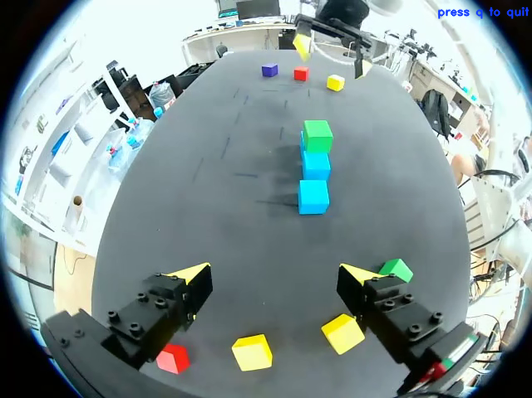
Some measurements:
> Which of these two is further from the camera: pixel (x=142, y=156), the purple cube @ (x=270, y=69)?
Farther: the purple cube @ (x=270, y=69)
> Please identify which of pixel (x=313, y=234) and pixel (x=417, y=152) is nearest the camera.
Pixel (x=313, y=234) is nearer the lens.
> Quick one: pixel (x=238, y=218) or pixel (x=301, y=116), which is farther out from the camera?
The more distant is pixel (x=301, y=116).
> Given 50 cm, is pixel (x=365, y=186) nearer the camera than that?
yes
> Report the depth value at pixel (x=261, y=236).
It's roughly 19.7 cm from the lens.
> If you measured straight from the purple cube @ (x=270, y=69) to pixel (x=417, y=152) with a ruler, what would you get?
About 38.8 cm, straight-line.
